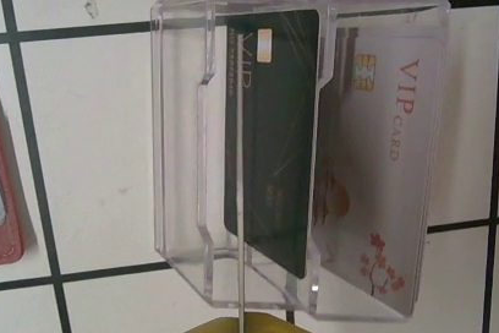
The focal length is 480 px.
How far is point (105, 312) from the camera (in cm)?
21.1
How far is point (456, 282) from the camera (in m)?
0.232
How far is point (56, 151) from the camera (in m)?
0.192
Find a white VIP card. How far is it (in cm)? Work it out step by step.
Location: (379, 101)
Opposite edges: (360, 288), (386, 28)
Apparent size = √((386 − 360)² + (288 − 28)²) = 261 px
Actual size ≈ 8.9 cm
Depth = focal length × actual size / apparent size = 480 × 8.9 / 261 = 16.4 cm
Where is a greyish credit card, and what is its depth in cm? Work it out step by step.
Location: (275, 43)
Opposite edges: (269, 257), (273, 12)
Apparent size = √((273 − 269)² + (257 − 12)²) = 245 px
Actual size ≈ 8.4 cm
Depth = focal length × actual size / apparent size = 480 × 8.4 / 245 = 16.5 cm
